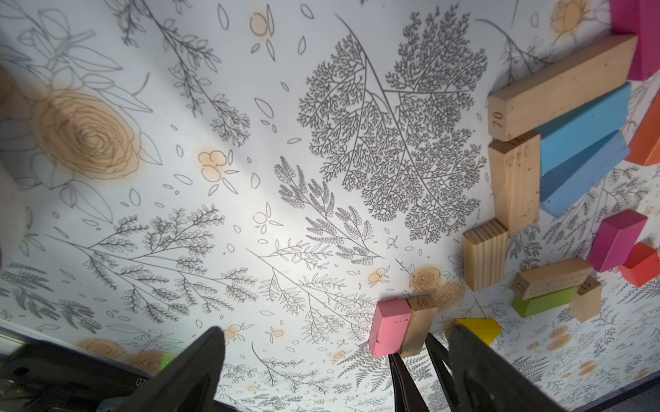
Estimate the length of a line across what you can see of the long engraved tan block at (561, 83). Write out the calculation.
Real size ≈ 2.8 cm
Endpoints: (552, 64), (574, 108)
Size in the image = √((574 − 552)² + (108 − 64)²) = 49 px
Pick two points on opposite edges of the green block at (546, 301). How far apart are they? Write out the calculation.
Real size ≈ 6.5 cm
Endpoints: (513, 308), (573, 297)
Size in the image = √((573 − 513)² + (308 − 297)²) = 61 px
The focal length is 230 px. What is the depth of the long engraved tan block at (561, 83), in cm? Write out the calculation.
Depth = focal length × real size ÷ size in the image = 230 × 2.8 ÷ 49 = 13.1 cm
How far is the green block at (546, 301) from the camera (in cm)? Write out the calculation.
Depth = focal length × real size ÷ size in the image = 230 × 6.5 ÷ 61 = 24.5 cm
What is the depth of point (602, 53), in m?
0.12
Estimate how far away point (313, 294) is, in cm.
19.1
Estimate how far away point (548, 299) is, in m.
0.25
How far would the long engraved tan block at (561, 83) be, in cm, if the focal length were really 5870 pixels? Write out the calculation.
Depth = focal length × real size ÷ size in the image = 5870 × 2.8 ÷ 49 = 335.4 cm
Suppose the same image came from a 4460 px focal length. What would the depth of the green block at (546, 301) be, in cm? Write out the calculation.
Depth = focal length × real size ÷ size in the image = 4460 × 6.5 ÷ 61 = 475.2 cm
